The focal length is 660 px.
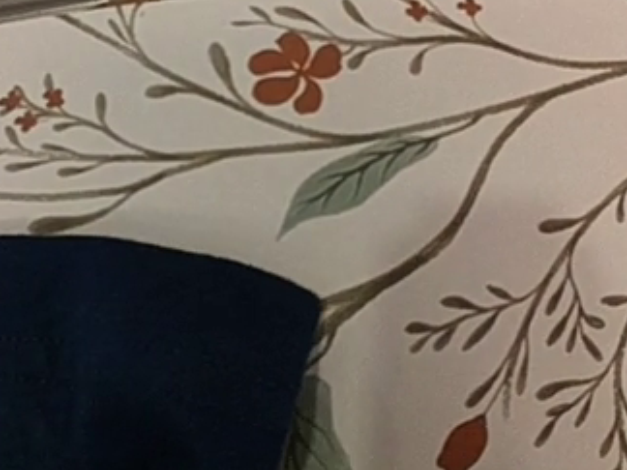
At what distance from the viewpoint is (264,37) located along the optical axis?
0.380 feet

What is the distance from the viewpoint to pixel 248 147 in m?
0.11

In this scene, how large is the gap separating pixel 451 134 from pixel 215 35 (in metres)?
0.05

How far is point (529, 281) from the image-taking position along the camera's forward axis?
0.11 metres

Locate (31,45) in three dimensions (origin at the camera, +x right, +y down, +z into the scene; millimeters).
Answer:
(-54, -36, 115)

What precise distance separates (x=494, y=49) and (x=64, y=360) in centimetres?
9.4

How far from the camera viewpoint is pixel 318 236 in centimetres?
10.9

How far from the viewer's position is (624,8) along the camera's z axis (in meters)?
0.12

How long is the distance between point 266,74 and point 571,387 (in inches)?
3.00

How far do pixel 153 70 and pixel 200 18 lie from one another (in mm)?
13

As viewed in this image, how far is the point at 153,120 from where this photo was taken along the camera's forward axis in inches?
4.44

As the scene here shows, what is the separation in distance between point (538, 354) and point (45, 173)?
0.299ft

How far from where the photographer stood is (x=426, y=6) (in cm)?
11.7

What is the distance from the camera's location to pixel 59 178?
11.0cm

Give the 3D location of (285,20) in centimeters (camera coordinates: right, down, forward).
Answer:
(-0.5, -3.9, 11.7)

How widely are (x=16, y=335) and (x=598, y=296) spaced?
10.1 cm

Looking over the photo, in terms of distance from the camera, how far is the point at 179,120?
0.370 ft

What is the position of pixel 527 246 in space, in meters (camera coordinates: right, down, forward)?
(0.037, 0.002, 0.109)
